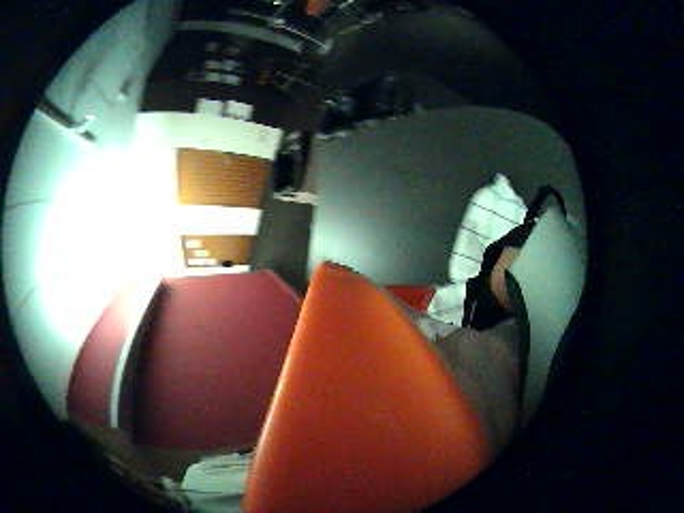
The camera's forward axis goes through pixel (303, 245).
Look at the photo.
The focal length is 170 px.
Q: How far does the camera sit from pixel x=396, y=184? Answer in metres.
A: Roughly 0.389 metres.
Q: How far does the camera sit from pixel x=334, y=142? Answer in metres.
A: Roughly 0.565 metres.
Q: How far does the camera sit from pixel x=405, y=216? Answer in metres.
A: Roughly 0.377 metres.
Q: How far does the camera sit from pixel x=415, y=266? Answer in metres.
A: Roughly 0.357 metres.
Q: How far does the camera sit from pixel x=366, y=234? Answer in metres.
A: Roughly 0.480 metres.
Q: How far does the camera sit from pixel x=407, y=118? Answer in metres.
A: Roughly 0.326 metres.
